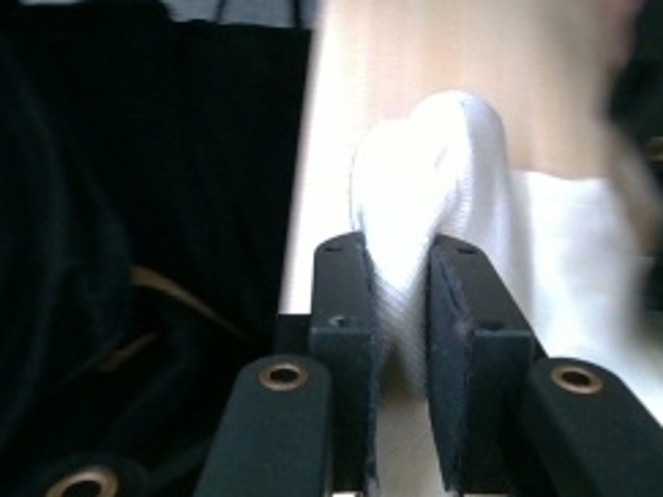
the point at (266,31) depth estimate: 34 centimeters
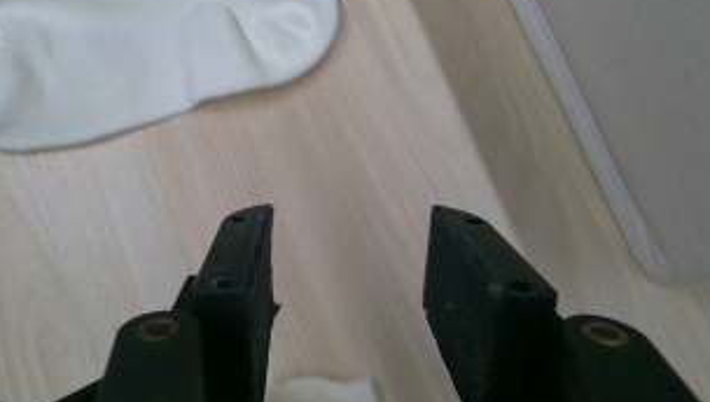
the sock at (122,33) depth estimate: 19 centimeters
